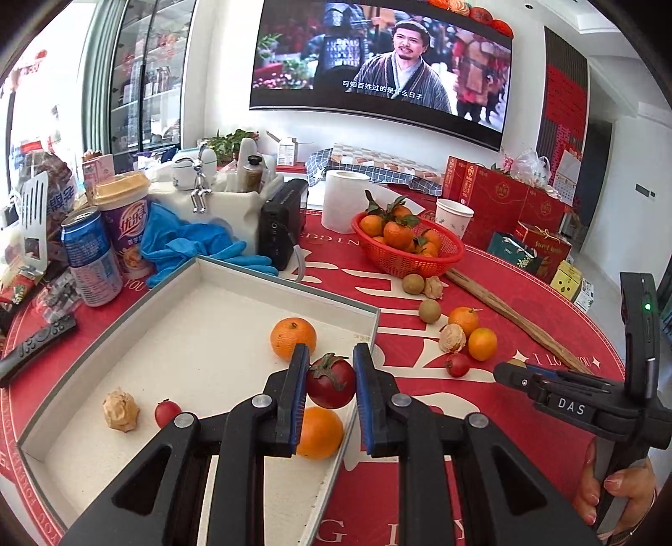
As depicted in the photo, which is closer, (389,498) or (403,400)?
(403,400)

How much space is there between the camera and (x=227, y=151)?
1.552 metres

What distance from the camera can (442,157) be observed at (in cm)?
159.6

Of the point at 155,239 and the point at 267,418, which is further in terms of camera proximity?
the point at 155,239

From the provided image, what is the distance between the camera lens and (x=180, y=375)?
0.177 m

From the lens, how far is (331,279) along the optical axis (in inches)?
12.74

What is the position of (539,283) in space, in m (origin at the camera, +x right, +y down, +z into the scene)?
(0.427, -0.008, 0.396)

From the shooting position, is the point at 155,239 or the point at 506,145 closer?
the point at 155,239

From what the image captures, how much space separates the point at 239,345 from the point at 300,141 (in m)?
1.824

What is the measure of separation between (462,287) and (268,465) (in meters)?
0.325

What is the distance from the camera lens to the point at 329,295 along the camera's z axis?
0.782 ft

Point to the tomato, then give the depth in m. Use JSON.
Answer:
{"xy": [330, 383], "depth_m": 0.097}

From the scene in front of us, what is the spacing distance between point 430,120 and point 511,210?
2.689 ft

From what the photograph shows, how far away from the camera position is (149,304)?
0.670 feet

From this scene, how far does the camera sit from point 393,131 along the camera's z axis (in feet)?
5.075

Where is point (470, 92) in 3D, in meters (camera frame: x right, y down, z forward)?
(0.983, -1.360, 1.210)

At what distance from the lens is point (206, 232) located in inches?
10.96

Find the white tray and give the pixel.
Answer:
(373,325)

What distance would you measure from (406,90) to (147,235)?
70.71 inches
